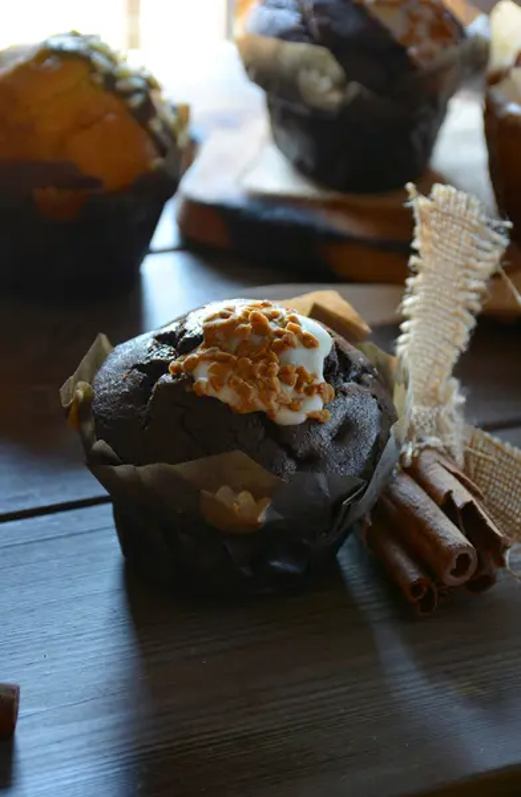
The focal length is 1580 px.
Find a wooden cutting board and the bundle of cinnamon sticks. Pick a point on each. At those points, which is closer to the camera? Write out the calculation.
Wooden cutting board: at (311, 214), depth ≈ 55.9 cm
Bundle of cinnamon sticks: at (435, 533), depth ≈ 40.4 cm
Compare the depths: 40.4 < 55.9
Closer: bundle of cinnamon sticks
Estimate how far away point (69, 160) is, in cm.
49.4
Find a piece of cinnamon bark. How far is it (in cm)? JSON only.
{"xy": [428, 531], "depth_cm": 40.5}
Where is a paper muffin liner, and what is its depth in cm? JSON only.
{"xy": [221, 508], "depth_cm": 37.5}
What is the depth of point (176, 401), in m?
0.38
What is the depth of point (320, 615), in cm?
39.9
